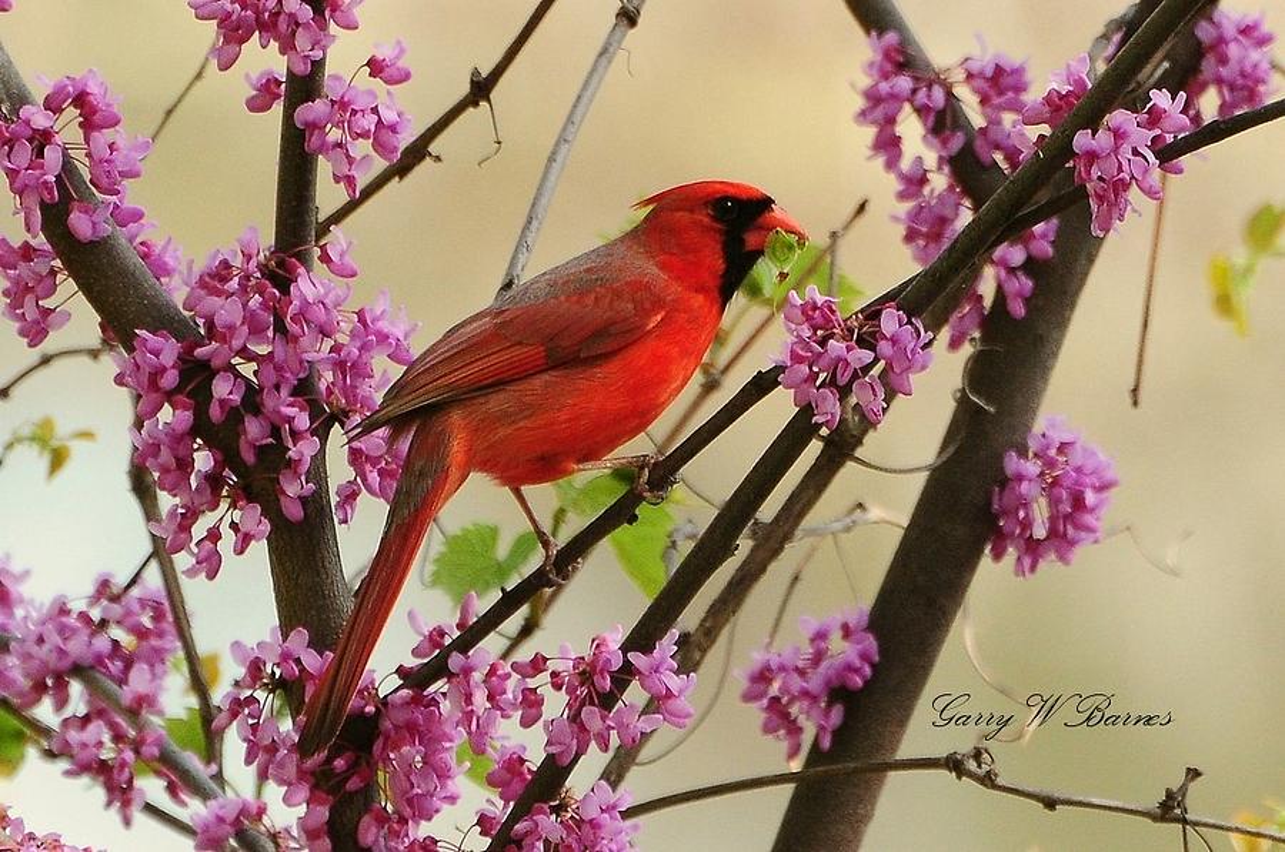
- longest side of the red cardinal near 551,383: 21.0 cm
